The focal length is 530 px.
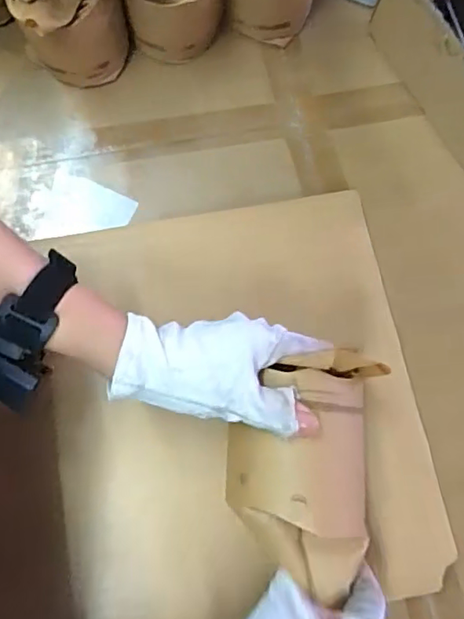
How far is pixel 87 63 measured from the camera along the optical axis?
0.466 metres

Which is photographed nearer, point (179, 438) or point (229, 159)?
point (179, 438)

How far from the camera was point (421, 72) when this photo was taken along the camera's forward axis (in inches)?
18.72

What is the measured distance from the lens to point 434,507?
1.448 feet

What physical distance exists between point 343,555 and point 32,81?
19.13 inches

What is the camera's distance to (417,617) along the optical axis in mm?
464

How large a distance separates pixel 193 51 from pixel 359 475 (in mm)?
403

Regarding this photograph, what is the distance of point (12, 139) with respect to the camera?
1.600 ft

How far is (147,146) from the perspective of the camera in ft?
1.627

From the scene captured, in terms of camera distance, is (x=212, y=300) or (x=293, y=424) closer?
(x=293, y=424)

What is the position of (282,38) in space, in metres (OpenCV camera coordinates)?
(0.052, -0.282, 0.514)

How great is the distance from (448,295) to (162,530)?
0.998 feet

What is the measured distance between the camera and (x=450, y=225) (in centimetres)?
49.7

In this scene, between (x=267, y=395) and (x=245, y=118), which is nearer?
(x=267, y=395)

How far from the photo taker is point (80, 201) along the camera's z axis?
1.601 feet

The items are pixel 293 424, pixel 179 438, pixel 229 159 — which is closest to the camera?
pixel 293 424

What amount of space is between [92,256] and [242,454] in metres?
0.205

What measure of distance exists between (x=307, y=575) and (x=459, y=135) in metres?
0.382

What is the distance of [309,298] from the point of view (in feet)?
1.515

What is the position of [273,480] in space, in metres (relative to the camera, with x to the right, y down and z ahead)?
(0.025, 0.100, 0.351)

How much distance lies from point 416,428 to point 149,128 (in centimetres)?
35.2

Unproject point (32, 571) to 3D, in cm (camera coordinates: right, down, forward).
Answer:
(-14.9, 18.9, 43.2)

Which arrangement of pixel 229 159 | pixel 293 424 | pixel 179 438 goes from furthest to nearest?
pixel 229 159, pixel 179 438, pixel 293 424
